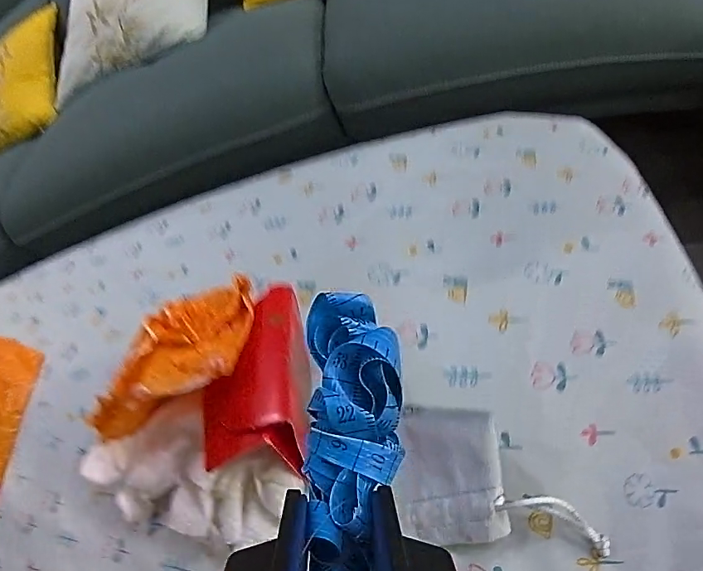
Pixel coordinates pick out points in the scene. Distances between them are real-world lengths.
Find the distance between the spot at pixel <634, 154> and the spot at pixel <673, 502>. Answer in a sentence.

The distance is about 37.4 in.

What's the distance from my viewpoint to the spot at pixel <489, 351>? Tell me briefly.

About 10.6 in.

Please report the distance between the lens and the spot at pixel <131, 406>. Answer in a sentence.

It's 9.0 in away.

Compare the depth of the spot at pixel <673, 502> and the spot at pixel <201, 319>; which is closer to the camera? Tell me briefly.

Going with the spot at pixel <673, 502>.

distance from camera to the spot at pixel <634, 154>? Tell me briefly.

37.0 in, roughly.

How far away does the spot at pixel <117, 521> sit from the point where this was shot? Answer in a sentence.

The depth is 10.6 in.

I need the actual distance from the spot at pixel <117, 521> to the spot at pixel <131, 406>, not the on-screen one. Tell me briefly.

Estimated: 4.0 in.

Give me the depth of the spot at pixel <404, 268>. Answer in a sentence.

It's 12.8 in away.

